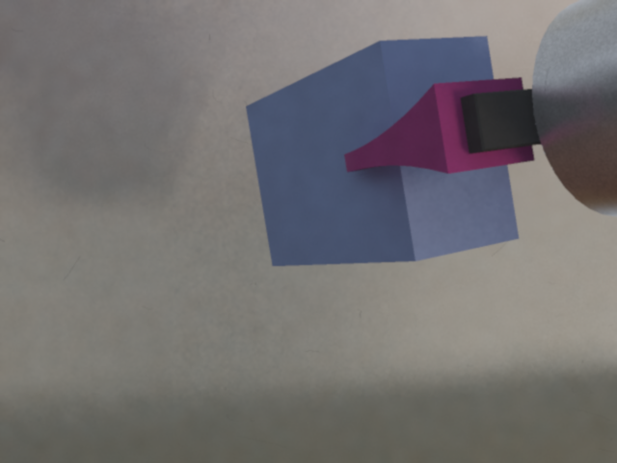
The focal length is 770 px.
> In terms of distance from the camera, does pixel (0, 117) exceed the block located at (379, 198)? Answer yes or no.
yes
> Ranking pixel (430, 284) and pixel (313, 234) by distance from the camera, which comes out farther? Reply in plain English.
Pixel (430, 284) is further.
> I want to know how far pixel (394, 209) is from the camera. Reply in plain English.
27.2 centimetres.
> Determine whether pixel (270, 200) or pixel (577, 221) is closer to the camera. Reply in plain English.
Pixel (270, 200), by the look of it.
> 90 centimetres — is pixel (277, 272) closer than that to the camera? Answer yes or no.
yes
